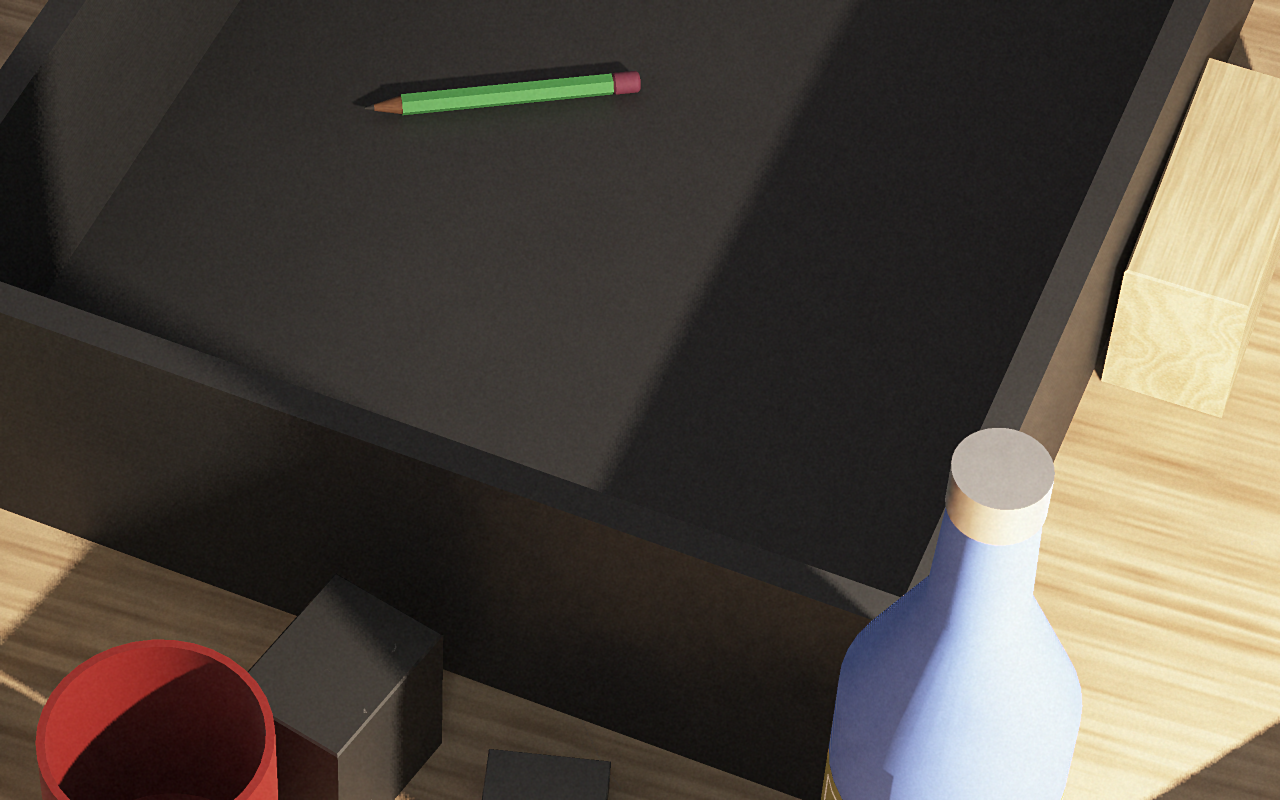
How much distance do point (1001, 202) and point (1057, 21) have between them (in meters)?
0.106

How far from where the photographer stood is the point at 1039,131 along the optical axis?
5.428ft

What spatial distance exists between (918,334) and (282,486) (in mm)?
286

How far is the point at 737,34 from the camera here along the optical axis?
1681mm

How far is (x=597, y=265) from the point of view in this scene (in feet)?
5.246

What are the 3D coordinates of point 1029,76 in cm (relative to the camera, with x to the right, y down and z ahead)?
(16.1, -13.4, 167.3)

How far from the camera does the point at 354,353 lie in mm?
1565

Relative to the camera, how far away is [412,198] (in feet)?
5.303

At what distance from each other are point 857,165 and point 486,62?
0.524 ft

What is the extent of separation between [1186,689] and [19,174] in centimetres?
47.3

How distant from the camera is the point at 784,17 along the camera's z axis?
1.688 metres

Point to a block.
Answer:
(1204, 247)

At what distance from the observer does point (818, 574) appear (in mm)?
1364

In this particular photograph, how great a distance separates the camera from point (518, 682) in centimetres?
146.6

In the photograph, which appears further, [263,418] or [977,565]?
[263,418]

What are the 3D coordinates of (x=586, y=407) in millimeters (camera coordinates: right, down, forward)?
(-21, 3, 1554)

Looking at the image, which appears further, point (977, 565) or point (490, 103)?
point (490, 103)

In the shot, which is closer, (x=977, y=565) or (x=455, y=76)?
(x=977, y=565)

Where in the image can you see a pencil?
(511, 93)
